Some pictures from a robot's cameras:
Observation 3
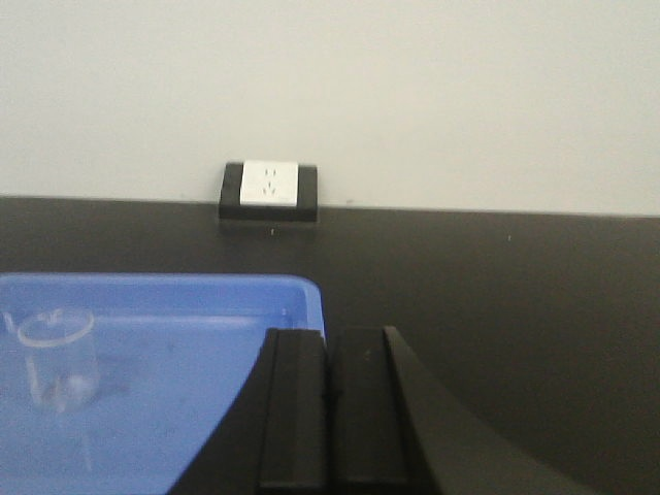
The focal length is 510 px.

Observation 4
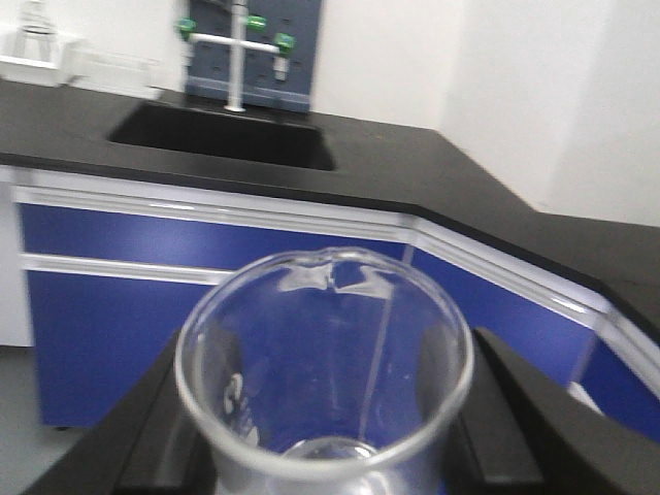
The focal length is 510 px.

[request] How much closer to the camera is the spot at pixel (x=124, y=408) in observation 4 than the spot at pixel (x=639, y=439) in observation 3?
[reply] 12.1 inches.
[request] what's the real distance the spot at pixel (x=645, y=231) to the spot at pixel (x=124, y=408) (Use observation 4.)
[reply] About 48.8 inches.
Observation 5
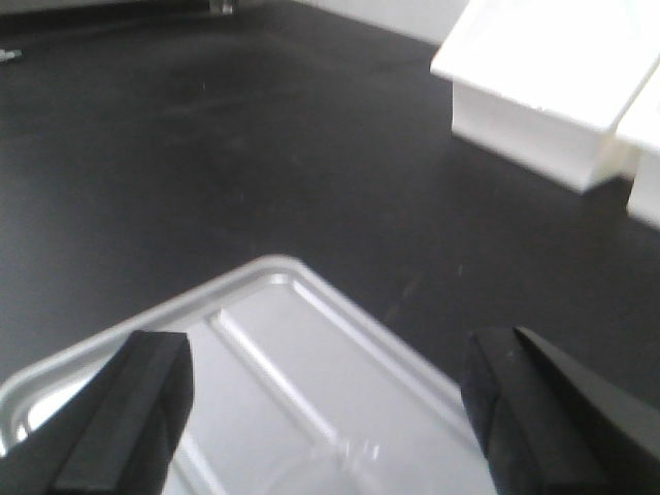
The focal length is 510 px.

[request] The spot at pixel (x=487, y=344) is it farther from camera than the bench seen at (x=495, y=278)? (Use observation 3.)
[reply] No.
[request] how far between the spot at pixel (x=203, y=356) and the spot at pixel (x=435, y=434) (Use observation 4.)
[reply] About 1.8 inches.
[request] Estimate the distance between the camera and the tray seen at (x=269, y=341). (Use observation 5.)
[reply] About 8.9 inches.
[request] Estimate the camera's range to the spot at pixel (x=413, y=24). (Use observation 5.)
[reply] About 28.7 inches.
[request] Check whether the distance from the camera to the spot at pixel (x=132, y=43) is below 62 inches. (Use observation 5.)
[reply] Yes.
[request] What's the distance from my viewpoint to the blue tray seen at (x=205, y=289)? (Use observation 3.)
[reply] About 19.2 inches.
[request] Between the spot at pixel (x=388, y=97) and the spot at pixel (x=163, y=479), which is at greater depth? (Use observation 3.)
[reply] The spot at pixel (x=388, y=97).
